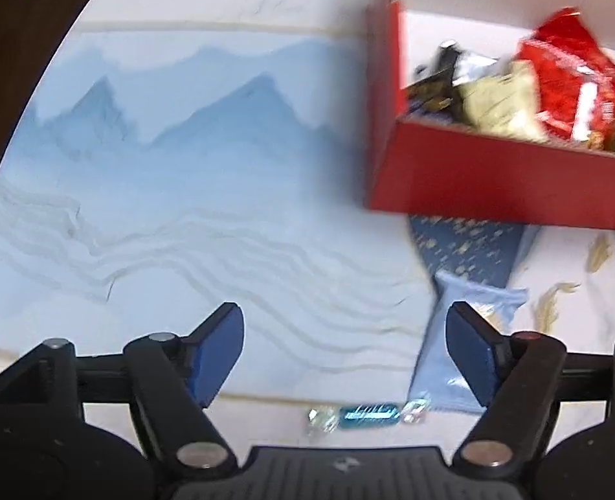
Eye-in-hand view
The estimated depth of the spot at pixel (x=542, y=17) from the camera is 367 mm.
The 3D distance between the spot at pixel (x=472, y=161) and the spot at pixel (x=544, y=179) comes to 48 mm.
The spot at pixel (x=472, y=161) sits 243 mm from the camera.
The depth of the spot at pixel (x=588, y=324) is 294 mm.
